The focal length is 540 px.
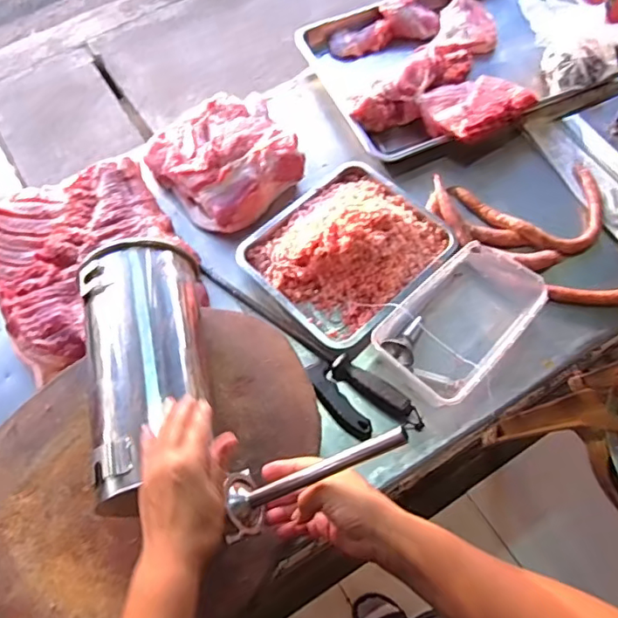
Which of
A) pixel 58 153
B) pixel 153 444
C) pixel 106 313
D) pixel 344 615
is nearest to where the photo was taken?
pixel 153 444

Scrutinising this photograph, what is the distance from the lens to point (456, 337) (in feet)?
2.871

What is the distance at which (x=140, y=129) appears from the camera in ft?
6.615

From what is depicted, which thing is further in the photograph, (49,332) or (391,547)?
(49,332)

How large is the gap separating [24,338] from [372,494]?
588mm

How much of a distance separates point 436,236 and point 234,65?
152.2 cm

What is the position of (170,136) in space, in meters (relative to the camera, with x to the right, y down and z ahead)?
(-0.254, -0.313, 0.981)

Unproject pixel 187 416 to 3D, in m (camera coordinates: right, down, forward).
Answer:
(-0.121, 0.106, 0.526)

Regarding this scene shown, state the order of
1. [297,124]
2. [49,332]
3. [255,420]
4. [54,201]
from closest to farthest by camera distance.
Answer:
[255,420] < [49,332] < [54,201] < [297,124]

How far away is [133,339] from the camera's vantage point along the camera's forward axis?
0.638 metres

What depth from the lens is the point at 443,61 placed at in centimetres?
106.2

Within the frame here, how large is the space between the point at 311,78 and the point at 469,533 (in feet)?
3.569

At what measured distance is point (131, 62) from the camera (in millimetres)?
2102

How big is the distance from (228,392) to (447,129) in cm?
61.2

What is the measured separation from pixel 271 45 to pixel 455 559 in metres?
2.069

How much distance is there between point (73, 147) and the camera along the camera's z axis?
2.035 metres

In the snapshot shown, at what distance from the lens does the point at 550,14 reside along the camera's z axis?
1.102 metres

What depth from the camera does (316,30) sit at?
1.138 meters

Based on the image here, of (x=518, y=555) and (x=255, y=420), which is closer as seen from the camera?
(x=255, y=420)

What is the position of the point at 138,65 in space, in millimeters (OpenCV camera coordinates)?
(-671, -947, 2104)

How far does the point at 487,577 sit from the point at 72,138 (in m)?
2.110

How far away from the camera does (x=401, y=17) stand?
1.137 meters

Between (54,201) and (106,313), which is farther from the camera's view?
(54,201)
